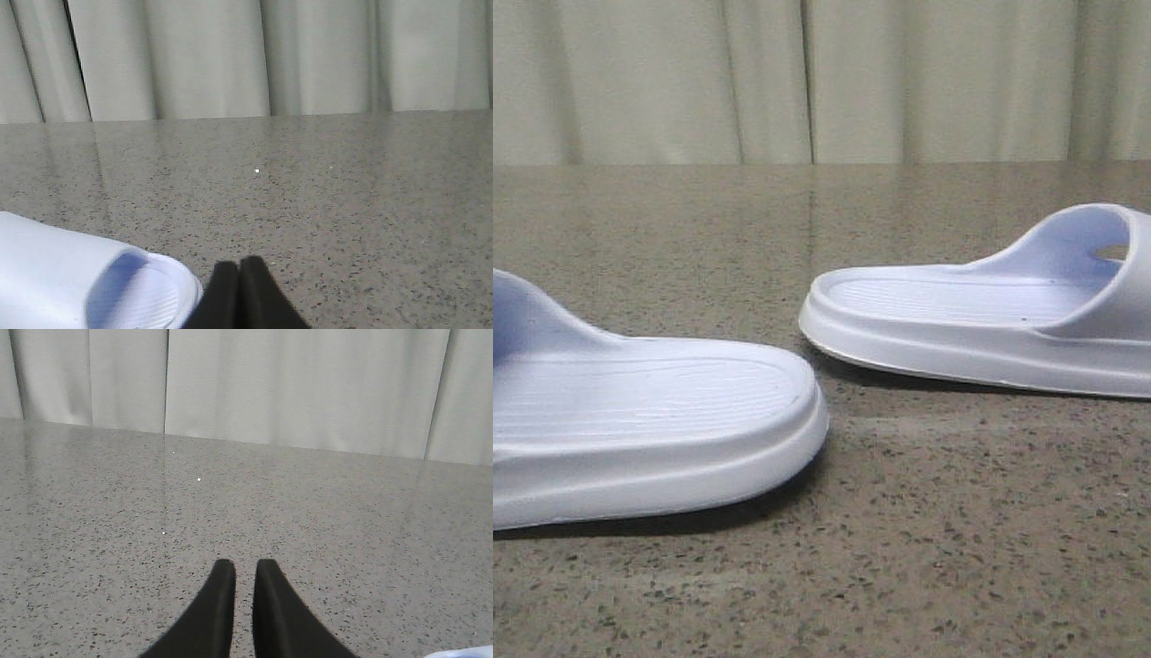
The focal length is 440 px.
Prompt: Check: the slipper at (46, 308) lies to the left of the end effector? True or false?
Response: true

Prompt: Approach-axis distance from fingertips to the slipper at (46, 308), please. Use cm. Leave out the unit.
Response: 6.8

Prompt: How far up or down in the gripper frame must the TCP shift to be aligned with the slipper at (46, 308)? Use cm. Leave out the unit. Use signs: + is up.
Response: -5.6

